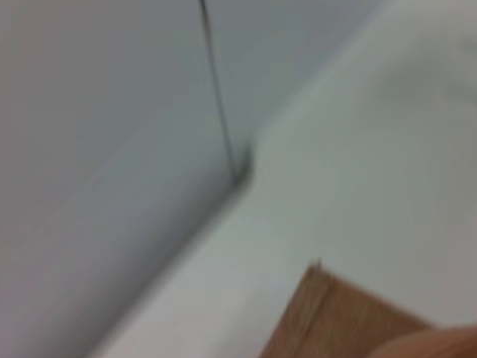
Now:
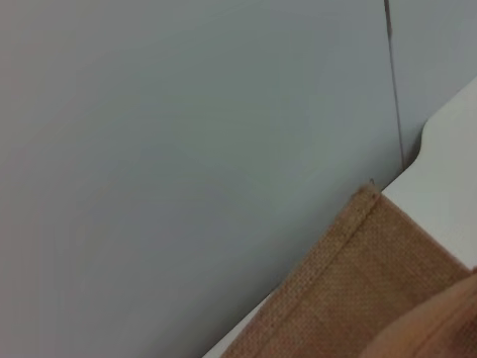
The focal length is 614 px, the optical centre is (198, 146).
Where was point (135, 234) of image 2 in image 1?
out of view
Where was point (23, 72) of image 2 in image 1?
out of view
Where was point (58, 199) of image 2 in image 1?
out of view
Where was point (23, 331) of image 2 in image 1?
out of view
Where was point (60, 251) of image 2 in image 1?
out of view
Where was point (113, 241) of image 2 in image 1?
out of view
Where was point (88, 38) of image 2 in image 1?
out of view
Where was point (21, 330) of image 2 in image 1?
out of view
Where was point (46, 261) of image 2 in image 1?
out of view
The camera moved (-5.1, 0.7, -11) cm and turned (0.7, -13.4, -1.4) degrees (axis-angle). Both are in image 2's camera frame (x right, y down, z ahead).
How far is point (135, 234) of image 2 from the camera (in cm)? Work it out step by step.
Match in image 1: out of view, so can't triangulate
Depth by eye: about 40.9 cm
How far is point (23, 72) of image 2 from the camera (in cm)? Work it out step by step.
Match in image 1: out of view, so can't triangulate
Depth by eye: about 31.6 cm
